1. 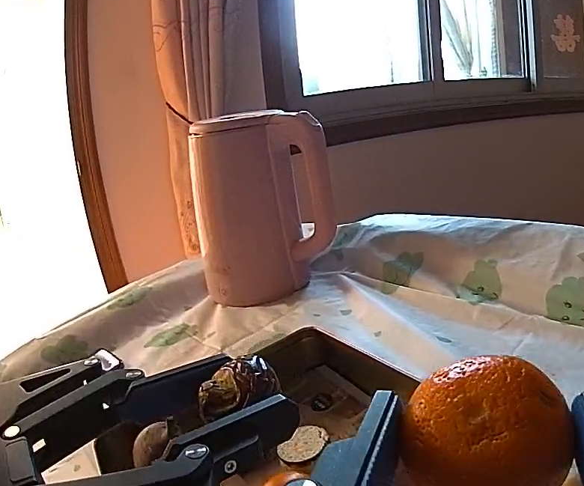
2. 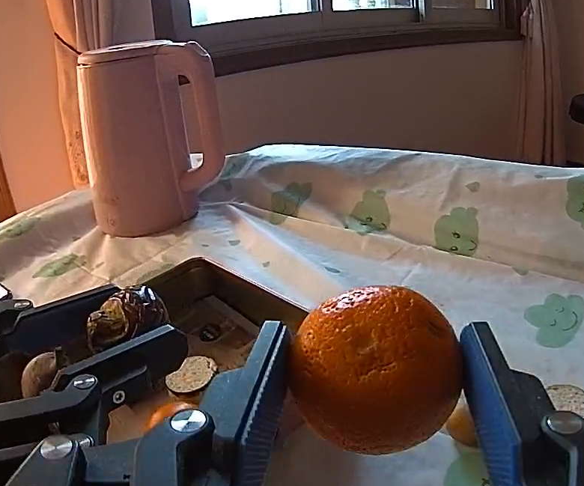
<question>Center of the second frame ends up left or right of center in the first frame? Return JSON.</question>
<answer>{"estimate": "right"}</answer>
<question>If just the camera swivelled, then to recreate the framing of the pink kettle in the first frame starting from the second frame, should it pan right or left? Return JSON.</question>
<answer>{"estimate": "left"}</answer>
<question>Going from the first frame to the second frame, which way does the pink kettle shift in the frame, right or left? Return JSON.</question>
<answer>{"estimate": "left"}</answer>
